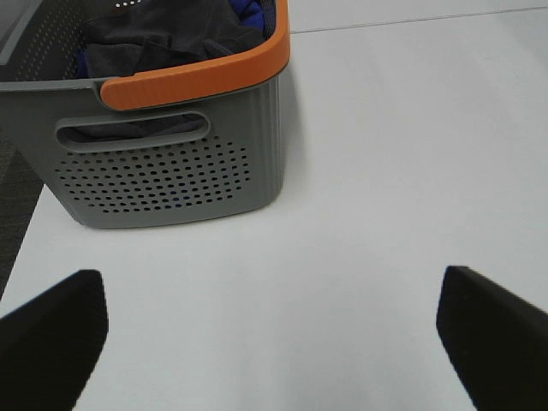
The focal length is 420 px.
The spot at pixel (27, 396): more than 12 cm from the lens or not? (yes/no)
No.
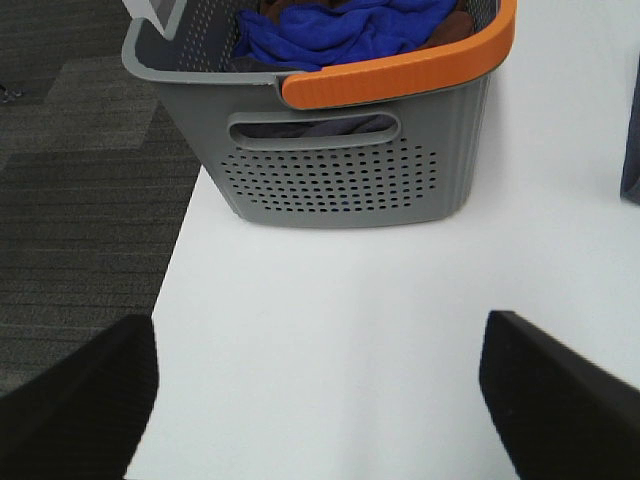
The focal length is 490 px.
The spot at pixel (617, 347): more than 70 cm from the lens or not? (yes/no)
No.
